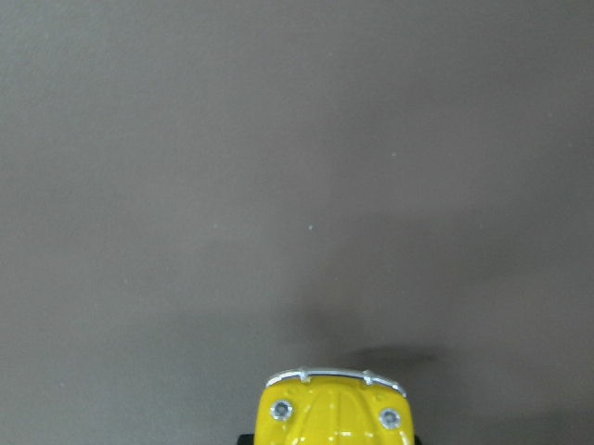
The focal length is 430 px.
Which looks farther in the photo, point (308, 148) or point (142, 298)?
point (142, 298)

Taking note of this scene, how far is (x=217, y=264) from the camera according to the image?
0.545 ft

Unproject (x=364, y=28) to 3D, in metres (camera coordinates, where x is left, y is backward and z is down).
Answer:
(-0.022, -0.139, -0.063)

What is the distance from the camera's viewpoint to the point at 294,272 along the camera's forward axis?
0.17 metres

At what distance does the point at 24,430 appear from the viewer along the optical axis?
7.74 inches

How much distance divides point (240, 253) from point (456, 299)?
0.274 ft

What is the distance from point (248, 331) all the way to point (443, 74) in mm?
119

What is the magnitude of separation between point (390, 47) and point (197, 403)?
0.16 m

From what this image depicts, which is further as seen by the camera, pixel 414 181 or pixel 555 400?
pixel 555 400

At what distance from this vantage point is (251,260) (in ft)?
0.54

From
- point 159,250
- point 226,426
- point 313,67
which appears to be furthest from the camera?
point 226,426

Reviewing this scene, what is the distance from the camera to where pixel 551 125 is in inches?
5.62

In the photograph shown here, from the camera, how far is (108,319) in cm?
17.7

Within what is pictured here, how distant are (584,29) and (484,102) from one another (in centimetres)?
3.6

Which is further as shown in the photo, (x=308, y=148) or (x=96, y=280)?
(x=96, y=280)

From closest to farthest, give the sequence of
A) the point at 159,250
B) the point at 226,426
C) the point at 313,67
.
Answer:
1. the point at 313,67
2. the point at 159,250
3. the point at 226,426

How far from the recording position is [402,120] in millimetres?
146

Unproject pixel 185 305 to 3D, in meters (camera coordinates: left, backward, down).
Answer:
(0.045, -0.172, 0.032)

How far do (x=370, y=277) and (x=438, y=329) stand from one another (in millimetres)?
34

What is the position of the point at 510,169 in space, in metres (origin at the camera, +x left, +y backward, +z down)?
(-0.073, -0.148, -0.019)

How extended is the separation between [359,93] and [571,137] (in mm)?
72

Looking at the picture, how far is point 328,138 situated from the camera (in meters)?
0.15

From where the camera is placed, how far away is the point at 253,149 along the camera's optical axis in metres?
0.15
